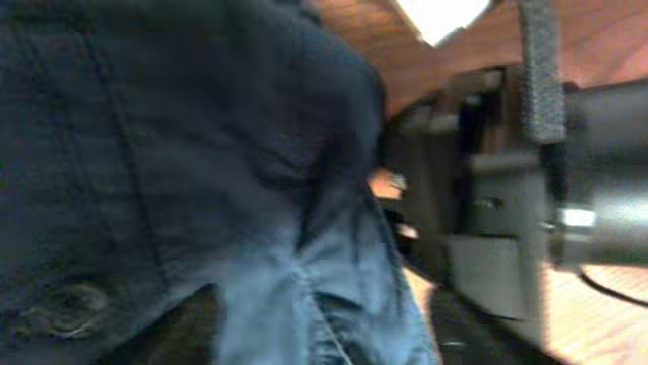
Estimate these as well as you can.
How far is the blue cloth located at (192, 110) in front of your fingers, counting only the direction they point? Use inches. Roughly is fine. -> 3 inches
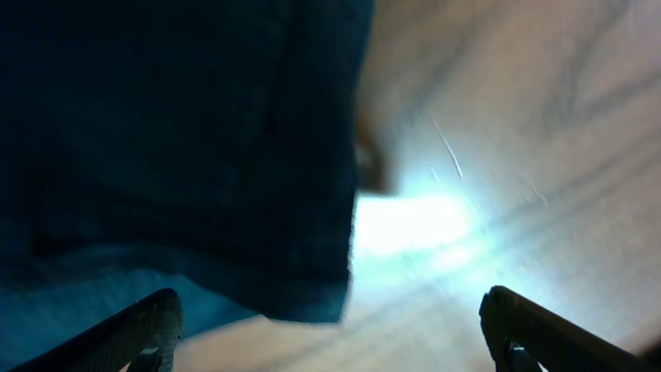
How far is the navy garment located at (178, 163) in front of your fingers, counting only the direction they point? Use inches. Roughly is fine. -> 1 inch
